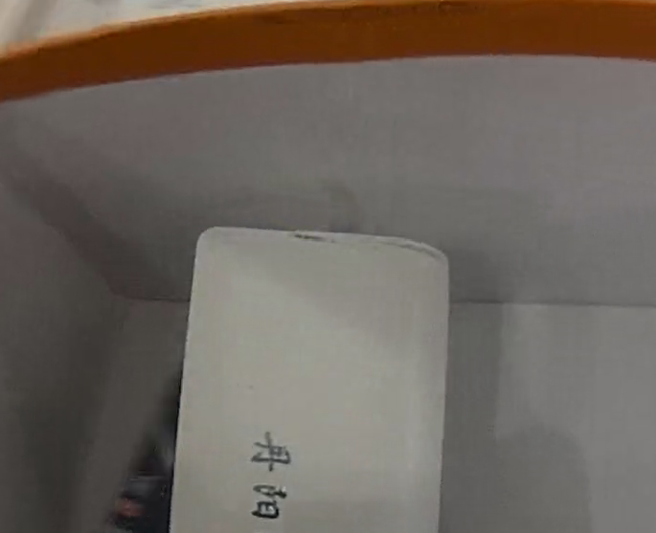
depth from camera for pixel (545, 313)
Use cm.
It's roughly 20.3 cm from the lens.

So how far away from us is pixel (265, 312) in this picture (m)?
Pixel (265, 312) sits about 0.130 m away.

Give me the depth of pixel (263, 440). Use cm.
Approximately 12.0 cm.

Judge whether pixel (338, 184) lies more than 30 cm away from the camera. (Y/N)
N.

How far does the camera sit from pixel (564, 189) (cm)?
About 16.3 cm.

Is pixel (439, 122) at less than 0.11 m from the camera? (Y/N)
N.

